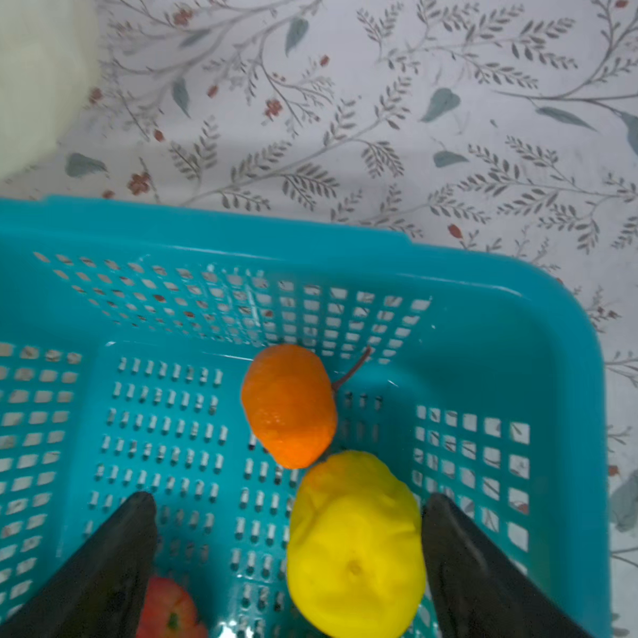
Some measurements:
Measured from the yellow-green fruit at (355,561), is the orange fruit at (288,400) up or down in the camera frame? up
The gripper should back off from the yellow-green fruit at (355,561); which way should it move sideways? left
